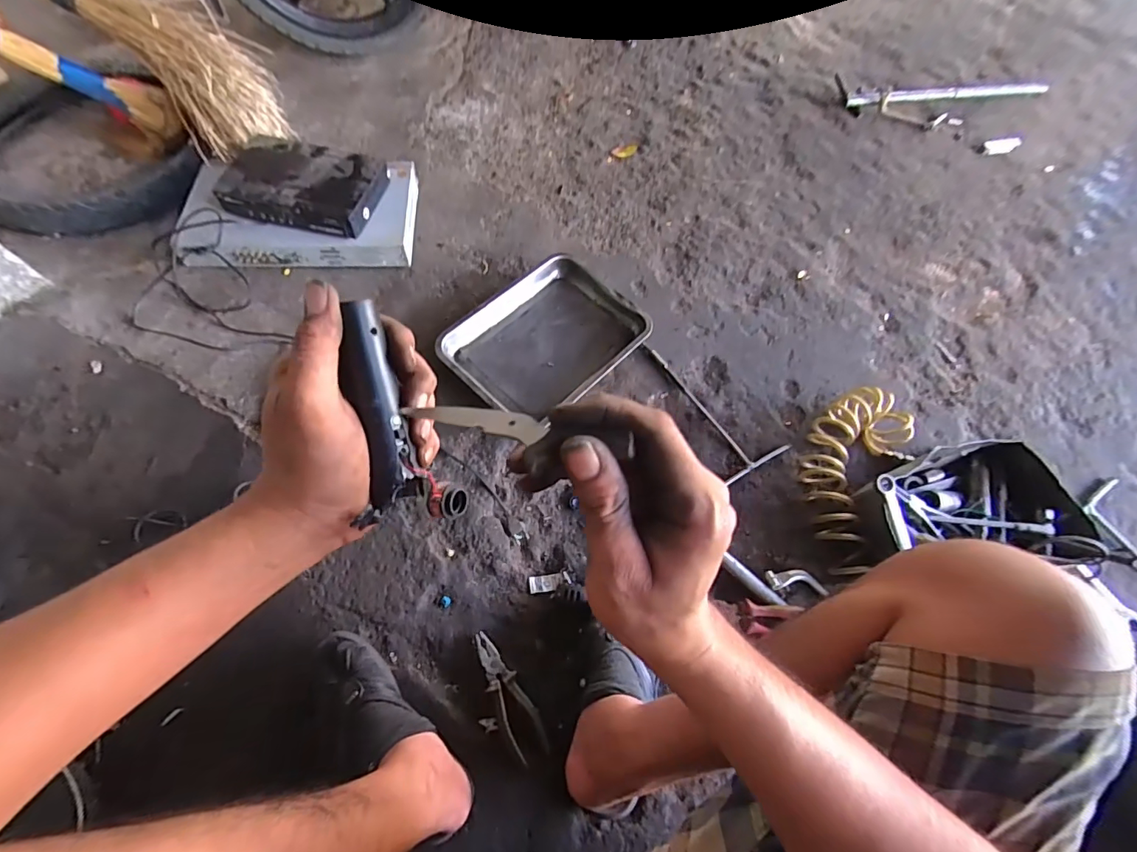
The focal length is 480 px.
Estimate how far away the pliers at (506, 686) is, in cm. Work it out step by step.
Opposite edges: (476, 633), (548, 754)
True size parallel to the image plane ≈ 19.6 cm
Apparent size = sqrt((548 - 476)^2 + (754 - 633)^2) = 141 px
Depth = focal length * true size / apparent size = 480 * 19.6 / 141 = 66.7 cm
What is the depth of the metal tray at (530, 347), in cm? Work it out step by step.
Opposite edges: (476, 395), (614, 291)
True size parallel to the image plane ≈ 32.9 cm
Apparent size = sqrt((614 - 476)^2 + (395 - 291)^2) = 173 px
Depth = focal length * true size / apparent size = 480 * 32.9 / 173 = 91.3 cm
